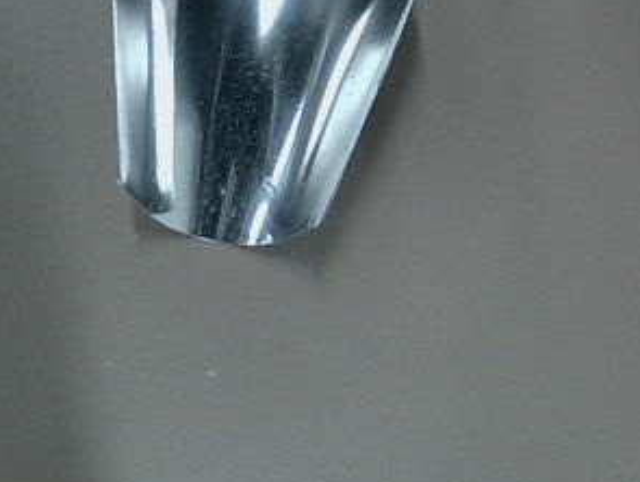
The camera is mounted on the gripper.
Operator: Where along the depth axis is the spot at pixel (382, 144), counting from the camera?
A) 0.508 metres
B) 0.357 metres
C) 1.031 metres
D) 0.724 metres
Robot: B) 0.357 metres
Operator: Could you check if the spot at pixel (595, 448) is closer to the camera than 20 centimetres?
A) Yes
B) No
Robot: B) No
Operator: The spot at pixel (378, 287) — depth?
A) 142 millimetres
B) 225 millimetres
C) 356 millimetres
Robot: C) 356 millimetres
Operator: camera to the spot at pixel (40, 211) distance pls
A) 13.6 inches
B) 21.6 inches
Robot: A) 13.6 inches
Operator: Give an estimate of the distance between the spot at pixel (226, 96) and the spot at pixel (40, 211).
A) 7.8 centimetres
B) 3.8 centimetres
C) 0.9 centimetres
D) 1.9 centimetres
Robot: A) 7.8 centimetres
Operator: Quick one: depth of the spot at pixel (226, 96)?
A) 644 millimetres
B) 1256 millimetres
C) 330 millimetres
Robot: C) 330 millimetres
